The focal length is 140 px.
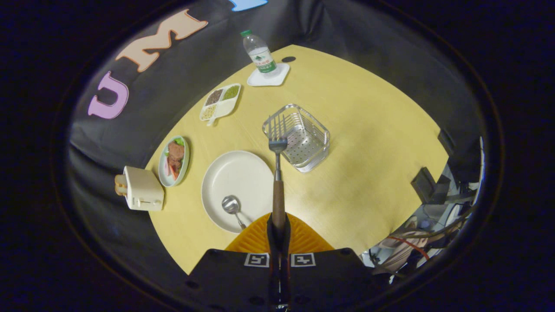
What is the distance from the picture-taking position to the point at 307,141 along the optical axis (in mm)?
290

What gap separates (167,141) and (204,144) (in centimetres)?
28.4

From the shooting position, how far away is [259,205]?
28.0 centimetres

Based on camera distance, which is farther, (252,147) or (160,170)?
(160,170)

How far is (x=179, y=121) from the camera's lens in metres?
0.49

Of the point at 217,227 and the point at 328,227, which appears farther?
the point at 217,227

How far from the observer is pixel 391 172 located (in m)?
0.23

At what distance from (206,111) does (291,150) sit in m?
0.35

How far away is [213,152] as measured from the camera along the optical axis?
0.37 m

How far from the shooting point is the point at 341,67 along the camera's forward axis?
0.36 meters

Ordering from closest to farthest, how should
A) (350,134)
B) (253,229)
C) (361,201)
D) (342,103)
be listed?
(253,229) < (361,201) < (350,134) < (342,103)

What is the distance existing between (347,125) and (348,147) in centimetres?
6.2

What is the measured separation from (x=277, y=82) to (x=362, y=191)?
41.8cm

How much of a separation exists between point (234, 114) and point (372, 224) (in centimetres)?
47.9

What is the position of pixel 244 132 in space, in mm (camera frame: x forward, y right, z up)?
(358, -96, 88)

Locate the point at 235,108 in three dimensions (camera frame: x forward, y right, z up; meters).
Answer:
(0.401, -0.142, 0.189)

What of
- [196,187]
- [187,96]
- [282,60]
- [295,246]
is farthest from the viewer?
[187,96]

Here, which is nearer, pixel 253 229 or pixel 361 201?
pixel 253 229

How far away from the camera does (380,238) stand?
19.3 centimetres

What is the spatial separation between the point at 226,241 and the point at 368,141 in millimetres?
425

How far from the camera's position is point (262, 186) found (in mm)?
289

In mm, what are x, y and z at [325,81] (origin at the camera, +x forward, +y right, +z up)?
(350, 136, 280)

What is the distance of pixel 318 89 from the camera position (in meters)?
0.34
